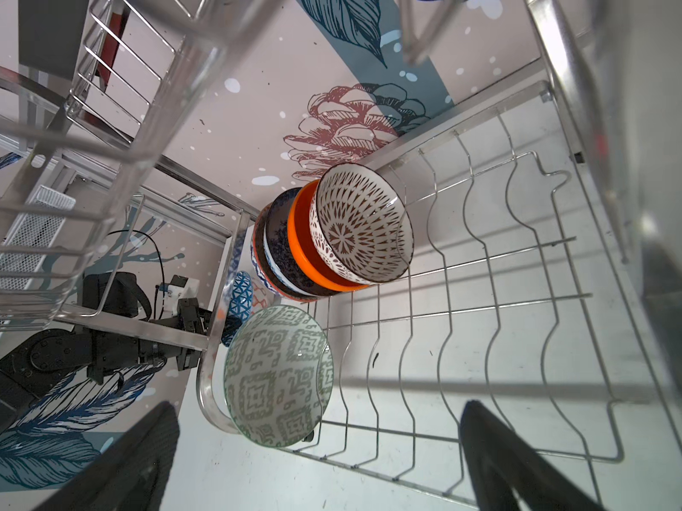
The grey-green bowl at (277, 376) lies at roughly 12 inches from the camera.
The estimated depth of the brown-on-white bowl at (358, 226) from the camera is 12 inches.
Along the camera's viewing axis, the blue-triangle bowl at (241, 300) is 18 inches out.
Looking through the camera, the dark blue bowl at (281, 247) is about 11 inches away.
In camera coordinates, point (396, 335) has a depth of 13 inches.
How much farther point (206, 112) is than point (530, 180) from the camera: 7 inches.
